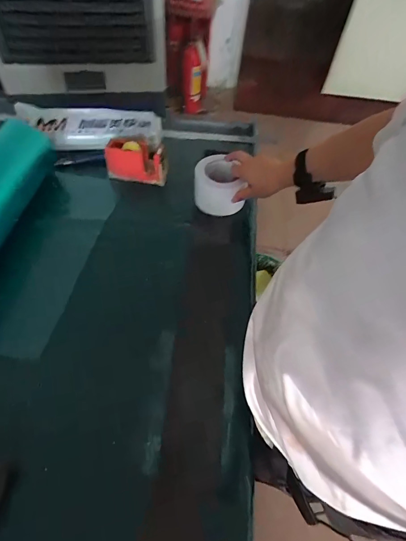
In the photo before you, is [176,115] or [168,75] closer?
[168,75]

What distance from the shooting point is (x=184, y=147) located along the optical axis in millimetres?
873

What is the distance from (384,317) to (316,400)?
0.098 metres

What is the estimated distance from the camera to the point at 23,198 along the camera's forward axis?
0.698 m

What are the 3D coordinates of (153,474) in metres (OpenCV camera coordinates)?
(-0.097, 0.398, 0.647)

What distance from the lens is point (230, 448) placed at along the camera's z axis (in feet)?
2.231

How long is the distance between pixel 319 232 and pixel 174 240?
0.422 m

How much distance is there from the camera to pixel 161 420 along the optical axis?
672 mm

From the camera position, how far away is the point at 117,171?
2.525ft

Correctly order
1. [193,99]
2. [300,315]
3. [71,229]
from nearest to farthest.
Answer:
[300,315]
[71,229]
[193,99]

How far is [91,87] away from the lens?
155.7 centimetres

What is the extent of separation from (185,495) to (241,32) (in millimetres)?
2346

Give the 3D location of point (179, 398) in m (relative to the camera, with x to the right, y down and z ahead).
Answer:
(-0.049, 0.266, 0.687)

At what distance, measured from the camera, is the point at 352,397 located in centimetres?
24.4

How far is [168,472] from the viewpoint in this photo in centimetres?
65.2

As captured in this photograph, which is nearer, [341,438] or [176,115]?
[341,438]

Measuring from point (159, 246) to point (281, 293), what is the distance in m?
0.410

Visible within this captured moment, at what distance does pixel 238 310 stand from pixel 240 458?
0.300 metres

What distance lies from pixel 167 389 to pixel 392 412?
1.737 feet

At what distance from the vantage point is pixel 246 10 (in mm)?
1885

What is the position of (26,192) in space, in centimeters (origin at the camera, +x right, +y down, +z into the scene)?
(-37.5, -16.7, 70.3)

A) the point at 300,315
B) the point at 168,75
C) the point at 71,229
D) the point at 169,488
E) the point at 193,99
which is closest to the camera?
the point at 300,315

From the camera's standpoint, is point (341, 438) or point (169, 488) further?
point (169, 488)
